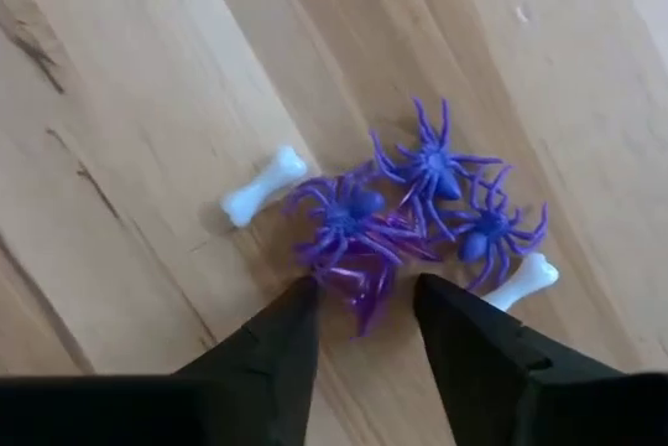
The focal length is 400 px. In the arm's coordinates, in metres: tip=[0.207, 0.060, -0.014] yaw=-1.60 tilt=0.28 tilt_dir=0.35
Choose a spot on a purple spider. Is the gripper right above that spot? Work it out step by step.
Purple spider: at (349, 223)
Going straight down, the gripper lands at: (376, 290)
Error right in the picture ~ -0.008 m
Error up in the picture ~ 0.019 m
Picture right, in the arm's axes = (cos(yaw), sin(yaw)) = (cos(-1.60), sin(-1.60)) = (-0.029, -1.000)
Picture up, in the arm's axes = (-sin(yaw), cos(yaw)) = (1.000, -0.029)
Move = error right * picture right + error up * picture up = -0.008 * (-0.029, -1.000) + 0.019 * (1.000, -0.029) = (0.019, 0.007) m
Goal = tip + move = (0.207, 0.060) + (0.019, 0.007) = (0.226, 0.067) m
Distance to move = sqrt(0.019**2 + 0.007**2) = 0.02025 m
Lined up (within 0.02 m)? 0.02025 >= 0.02, so no
